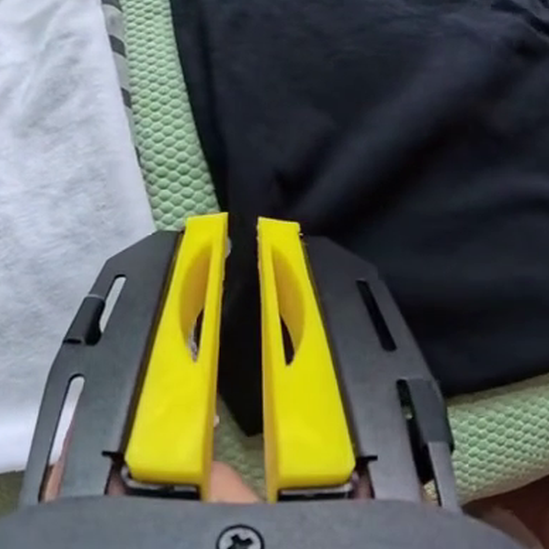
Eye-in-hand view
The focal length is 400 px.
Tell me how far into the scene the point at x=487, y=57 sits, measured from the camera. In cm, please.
Roughly 22.4 centimetres from the viewpoint.
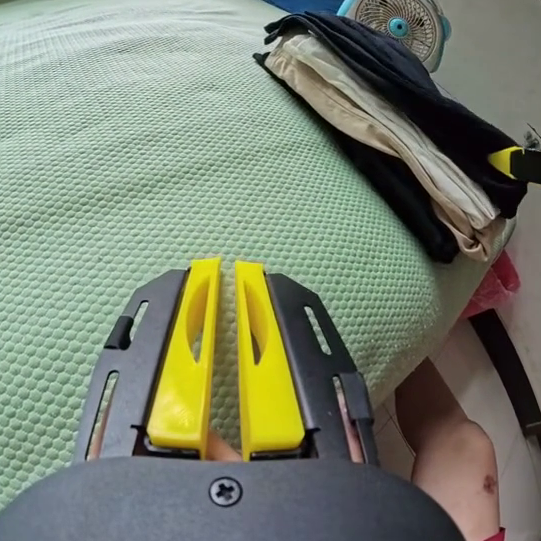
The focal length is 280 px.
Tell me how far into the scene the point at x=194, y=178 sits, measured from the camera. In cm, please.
Roughly 20.1 centimetres from the viewpoint.
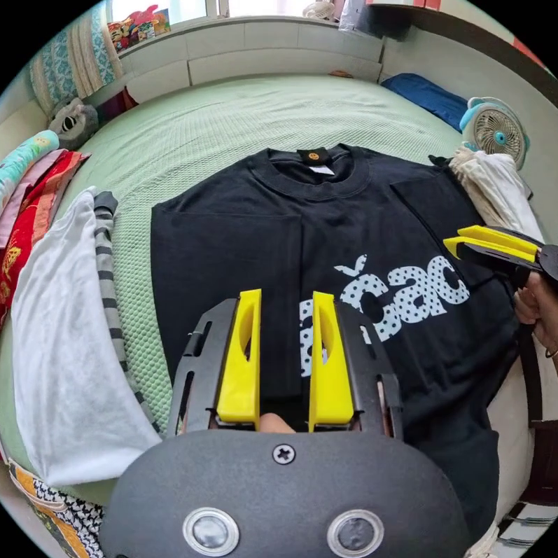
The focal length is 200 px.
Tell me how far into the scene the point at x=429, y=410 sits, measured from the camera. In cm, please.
Roughly 12.9 centimetres from the viewpoint.
